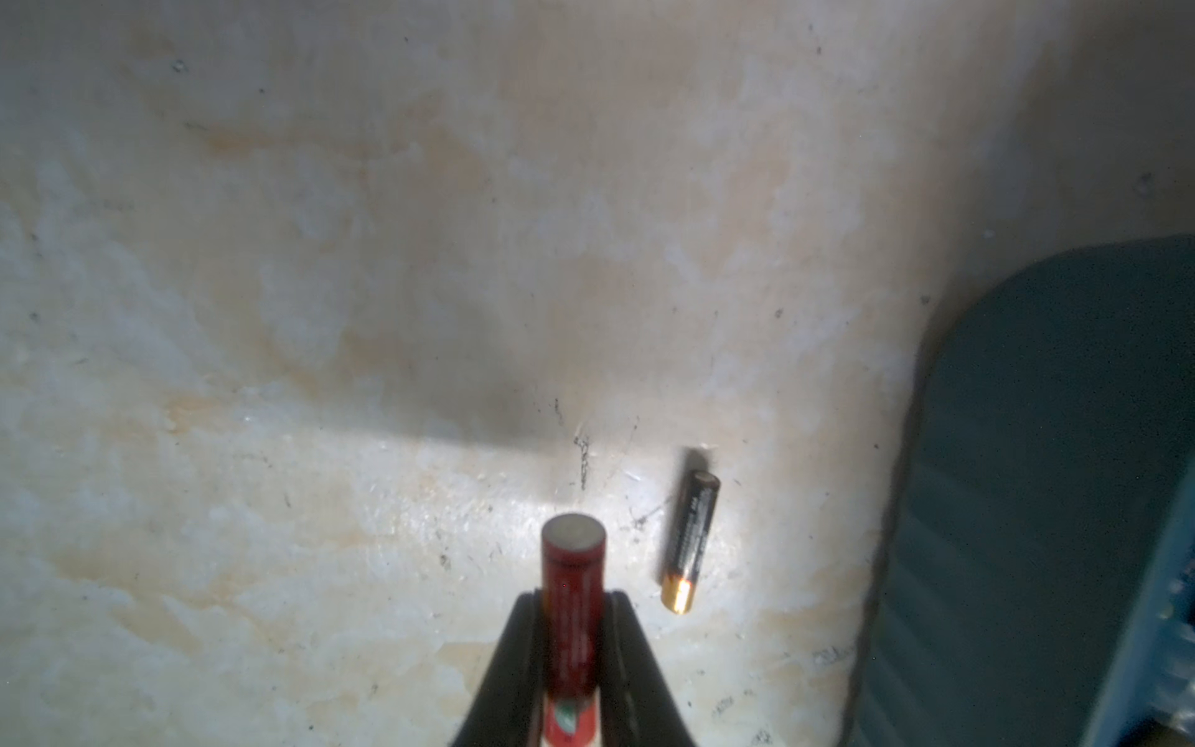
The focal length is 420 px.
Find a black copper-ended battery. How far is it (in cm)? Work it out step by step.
Location: (699, 496)
Endpoints: (672, 610), (705, 471)
Apparent size = sqrt((705 - 672)^2 + (610 - 471)^2) = 143 px
Actual size ≈ 4.4 cm
Distance from the camera = focal length * actual size / apparent size = 420 * 4.4 / 143 = 12.9 cm
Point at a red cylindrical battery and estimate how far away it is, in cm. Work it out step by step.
Location: (574, 615)
Endpoints: (544, 606), (602, 606)
Apparent size = 602 - 544 = 58 px
Actual size ≈ 1.2 cm
Distance from the camera = focal length * actual size / apparent size = 420 * 1.2 / 58 = 8.7 cm
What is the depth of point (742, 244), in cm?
11.8
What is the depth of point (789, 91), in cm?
11.0
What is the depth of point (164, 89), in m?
0.104
